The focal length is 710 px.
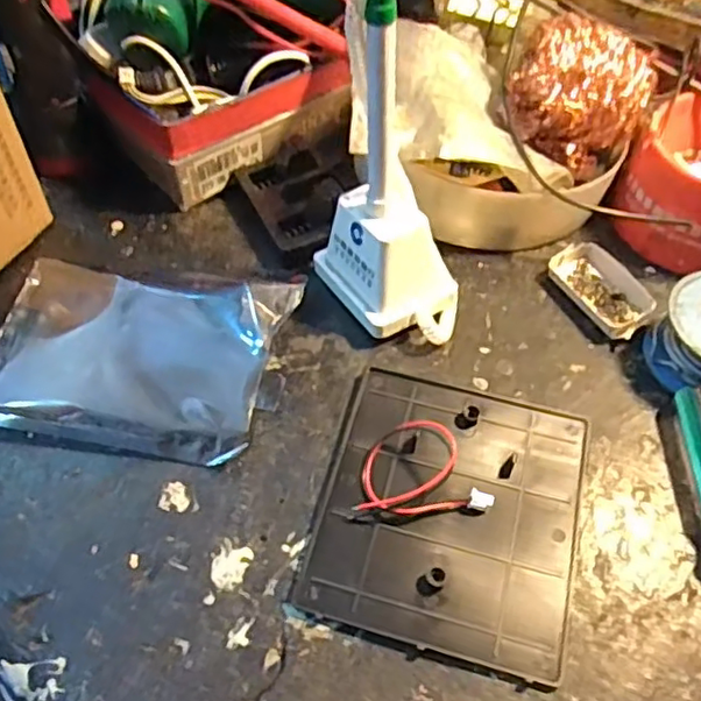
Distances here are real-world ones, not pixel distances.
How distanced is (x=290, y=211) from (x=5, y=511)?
19.2 cm

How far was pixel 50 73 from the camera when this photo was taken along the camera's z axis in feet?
1.16

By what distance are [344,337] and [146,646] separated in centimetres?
15.2

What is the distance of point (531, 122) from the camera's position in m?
0.34

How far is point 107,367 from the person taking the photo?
0.29m

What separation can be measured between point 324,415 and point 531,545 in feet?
0.32

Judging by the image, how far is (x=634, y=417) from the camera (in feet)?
0.97

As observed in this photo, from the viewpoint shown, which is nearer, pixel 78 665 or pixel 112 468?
pixel 78 665

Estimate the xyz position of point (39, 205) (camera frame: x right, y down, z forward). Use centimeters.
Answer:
(-15.7, -7.3, 35.2)

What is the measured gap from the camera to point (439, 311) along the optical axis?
31.7 centimetres

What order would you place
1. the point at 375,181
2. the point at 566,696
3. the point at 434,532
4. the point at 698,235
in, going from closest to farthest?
the point at 566,696, the point at 434,532, the point at 375,181, the point at 698,235

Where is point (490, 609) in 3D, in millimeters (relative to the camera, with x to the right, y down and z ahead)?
(49, 90, 245)

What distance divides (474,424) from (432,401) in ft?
0.06

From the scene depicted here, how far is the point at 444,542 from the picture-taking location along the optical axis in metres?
0.26

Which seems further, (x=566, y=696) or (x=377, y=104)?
(x=377, y=104)

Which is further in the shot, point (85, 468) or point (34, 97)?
point (34, 97)

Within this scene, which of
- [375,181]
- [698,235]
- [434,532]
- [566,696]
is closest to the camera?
[566,696]

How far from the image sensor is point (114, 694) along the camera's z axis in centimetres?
23.3

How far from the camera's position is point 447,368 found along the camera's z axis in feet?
1.02

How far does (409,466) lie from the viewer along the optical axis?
0.916ft

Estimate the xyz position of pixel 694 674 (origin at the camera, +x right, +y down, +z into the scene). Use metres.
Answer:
(0.115, 0.109, 0.238)

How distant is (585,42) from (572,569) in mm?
235

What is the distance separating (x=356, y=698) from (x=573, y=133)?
0.27 m
